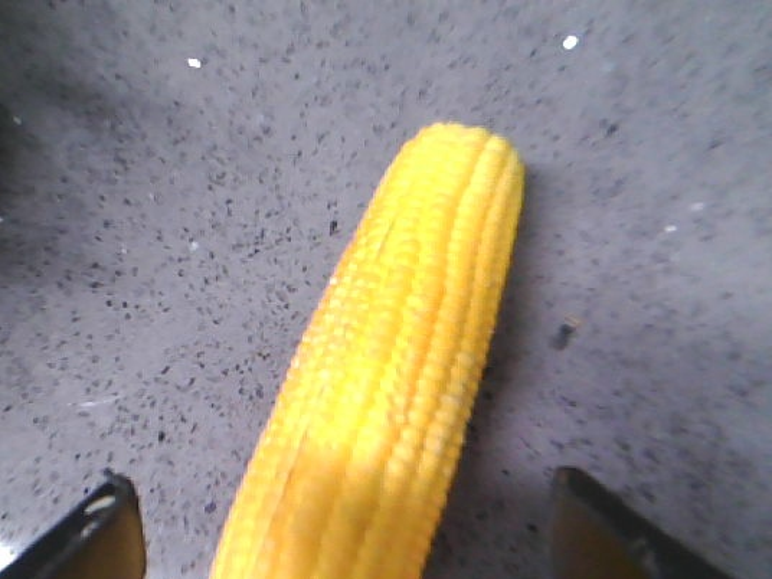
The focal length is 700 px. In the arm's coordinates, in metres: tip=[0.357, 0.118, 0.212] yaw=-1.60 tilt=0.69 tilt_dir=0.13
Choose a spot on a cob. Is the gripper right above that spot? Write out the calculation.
Cob: at (378, 418)
Where the gripper would land: (371, 533)
Error right in the image ≈ 0.003 m
Error up in the image ≈ 0.026 m
Image right, in the arm's axes = (cos(yaw), sin(yaw)) = (cos(-1.60), sin(-1.60)) = (-0.029, -1.000)
Image up, in the arm's axes = (-sin(yaw), cos(yaw)) = (1.000, -0.029)
Move = error right × image right + error up × image up = 0.003 × (-0.029, -1.000) + 0.026 × (1.000, -0.029) = (0.026, -0.004) m
New position = tip + move = (0.357, 0.118) + (0.026, -0.004) = (0.383, 0.114) m
Distance to move = √(0.026² + (-0.004)²) = 0.026 m
Lined up (within 0.02 m)? 0.026 ≥ 0.02, so no
